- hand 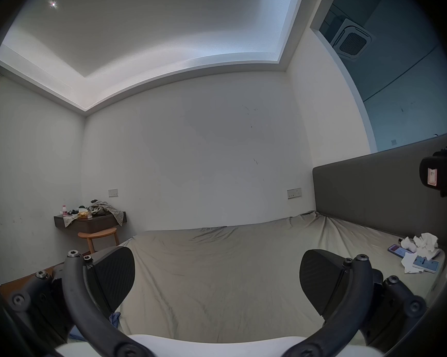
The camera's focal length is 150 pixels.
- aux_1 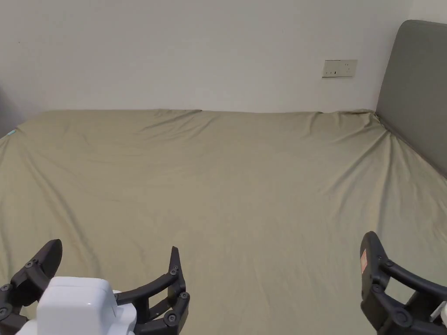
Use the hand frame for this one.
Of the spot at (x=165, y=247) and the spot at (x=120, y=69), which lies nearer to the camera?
The spot at (x=165, y=247) is the nearer one.
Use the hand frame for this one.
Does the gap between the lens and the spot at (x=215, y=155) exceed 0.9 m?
yep
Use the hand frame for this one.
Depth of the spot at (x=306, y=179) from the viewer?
Roughly 1.5 m from the viewpoint.
